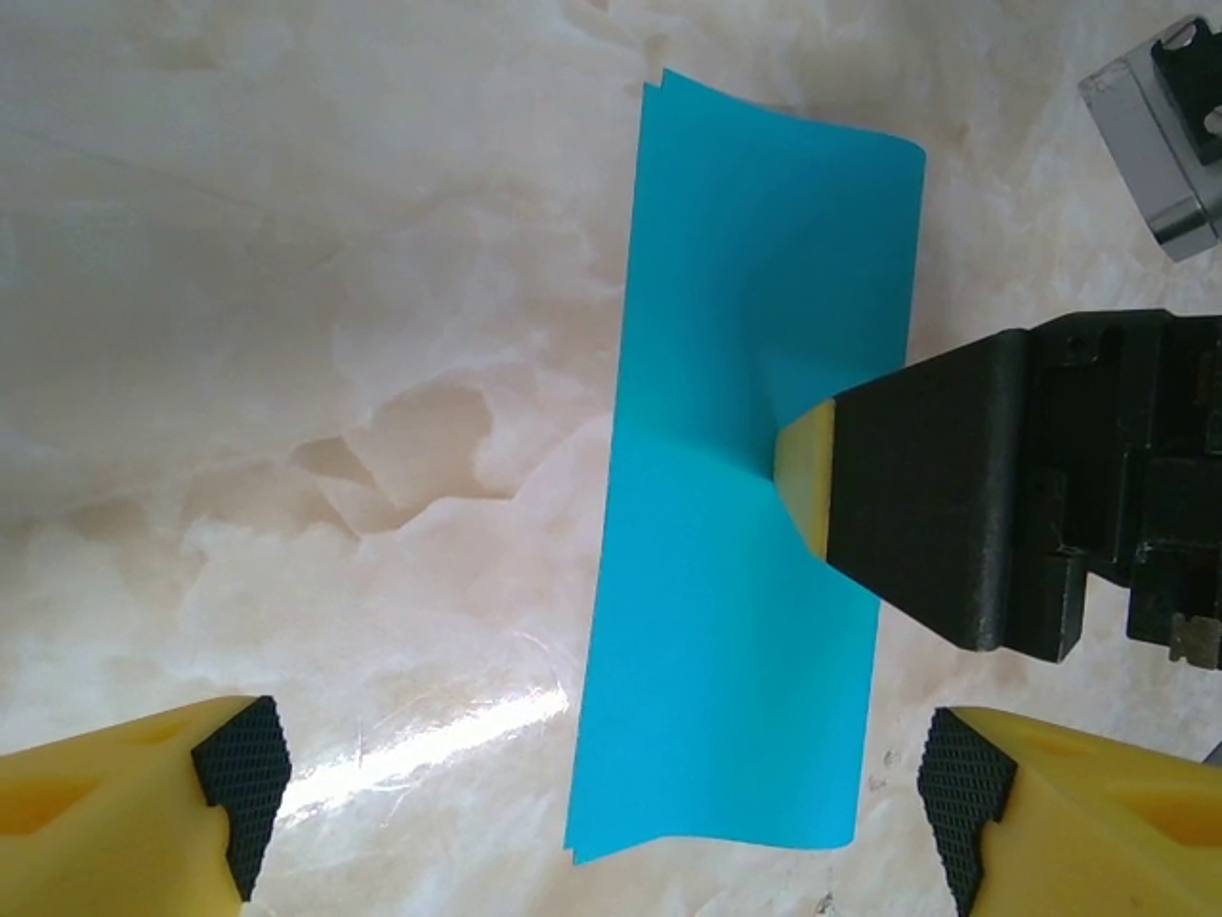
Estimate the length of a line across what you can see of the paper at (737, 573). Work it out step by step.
Physical size ≈ 20.2 cm
Opposite edges: (710, 835), (785, 117)
Size in the image = √((785 − 710)² + (835 − 117)²) = 722 px
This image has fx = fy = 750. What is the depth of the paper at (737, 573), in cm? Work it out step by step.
Depth = focal length × physical size / size in the image = 750 × 20.2 / 722 = 21.0 cm
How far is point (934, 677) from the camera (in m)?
0.278
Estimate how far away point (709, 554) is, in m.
0.202
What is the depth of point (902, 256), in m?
0.241
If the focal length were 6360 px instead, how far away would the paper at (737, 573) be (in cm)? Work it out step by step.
Depth = focal length × physical size / size in the image = 6360 × 20.2 / 722 = 177.9 cm
